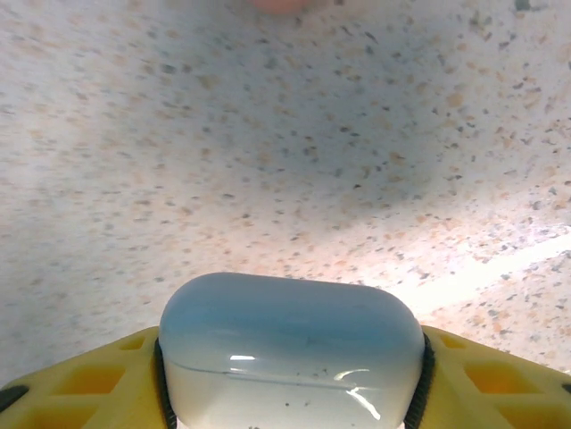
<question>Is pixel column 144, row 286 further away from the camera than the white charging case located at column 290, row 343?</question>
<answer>yep</answer>
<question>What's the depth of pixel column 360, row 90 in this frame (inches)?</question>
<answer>4.4 inches</answer>
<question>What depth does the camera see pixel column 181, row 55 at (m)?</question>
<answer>0.124 metres</answer>
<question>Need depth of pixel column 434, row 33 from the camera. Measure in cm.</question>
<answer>9.9 centimetres</answer>
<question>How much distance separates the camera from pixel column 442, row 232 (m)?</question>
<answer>0.121 metres</answer>
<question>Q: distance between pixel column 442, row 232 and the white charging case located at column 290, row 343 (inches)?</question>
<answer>3.0 inches</answer>
